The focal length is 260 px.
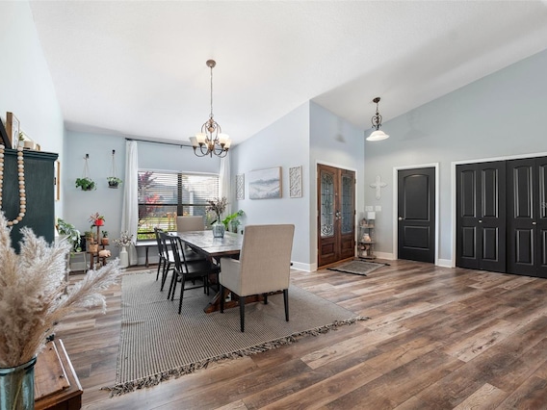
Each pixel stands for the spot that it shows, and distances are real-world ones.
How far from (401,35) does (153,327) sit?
452 cm

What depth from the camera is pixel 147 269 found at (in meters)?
4.80

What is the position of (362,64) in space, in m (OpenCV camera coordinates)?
(1.32, -2.09, 3.87)

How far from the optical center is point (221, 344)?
2193mm

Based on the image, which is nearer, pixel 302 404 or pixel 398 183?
pixel 302 404

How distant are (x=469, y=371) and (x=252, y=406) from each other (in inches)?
61.8

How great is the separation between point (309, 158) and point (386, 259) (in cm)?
303

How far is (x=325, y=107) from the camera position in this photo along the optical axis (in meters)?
5.03

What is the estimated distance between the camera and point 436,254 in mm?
5292

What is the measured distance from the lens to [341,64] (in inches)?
150

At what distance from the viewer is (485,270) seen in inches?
189

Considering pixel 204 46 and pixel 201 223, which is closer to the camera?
pixel 204 46

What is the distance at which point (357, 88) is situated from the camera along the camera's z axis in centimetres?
451

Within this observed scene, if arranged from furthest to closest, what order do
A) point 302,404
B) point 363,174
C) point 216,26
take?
point 363,174
point 216,26
point 302,404

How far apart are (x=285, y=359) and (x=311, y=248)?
282 cm

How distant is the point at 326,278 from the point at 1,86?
4207mm

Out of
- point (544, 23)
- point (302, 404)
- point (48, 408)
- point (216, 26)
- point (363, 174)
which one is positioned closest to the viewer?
point (48, 408)

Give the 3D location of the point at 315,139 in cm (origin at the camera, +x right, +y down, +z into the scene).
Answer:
(77, -122, 480)

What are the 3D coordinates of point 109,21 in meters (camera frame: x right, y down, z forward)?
(-1.67, -1.86, 2.59)

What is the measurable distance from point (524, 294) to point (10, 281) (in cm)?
507

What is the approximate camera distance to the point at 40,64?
9.03 ft

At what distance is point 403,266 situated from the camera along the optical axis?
5.16 meters
